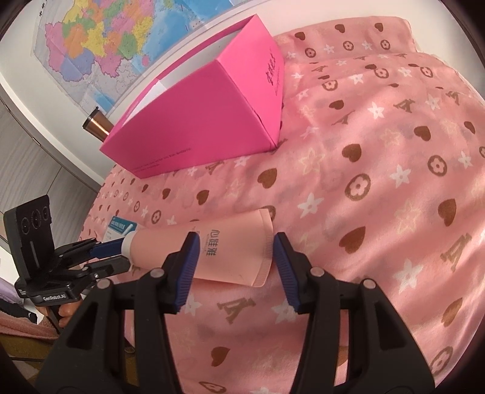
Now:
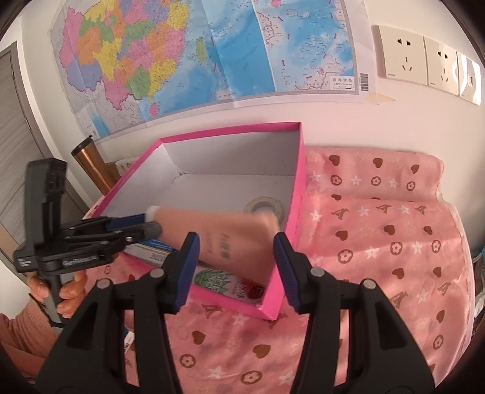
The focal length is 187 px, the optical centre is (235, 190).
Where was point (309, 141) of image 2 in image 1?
[277, 32]
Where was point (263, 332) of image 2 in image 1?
[266, 161]
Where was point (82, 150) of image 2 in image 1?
[91, 120]
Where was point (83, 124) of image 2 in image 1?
[88, 108]
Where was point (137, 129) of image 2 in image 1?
[136, 84]
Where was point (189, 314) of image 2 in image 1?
[194, 180]
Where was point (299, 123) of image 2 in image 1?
[255, 15]
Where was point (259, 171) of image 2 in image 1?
hidden
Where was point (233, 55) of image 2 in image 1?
out of view
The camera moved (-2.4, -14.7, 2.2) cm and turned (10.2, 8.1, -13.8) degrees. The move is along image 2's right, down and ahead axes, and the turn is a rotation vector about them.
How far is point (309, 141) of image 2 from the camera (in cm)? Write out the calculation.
In image 1: (277, 32)
Lens distortion: too large to triangulate
Depth by eye: about 29.7 cm
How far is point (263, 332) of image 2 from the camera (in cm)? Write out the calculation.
In image 1: (266, 161)
Lens distortion: too large to triangulate
Depth by eye: about 15.8 cm
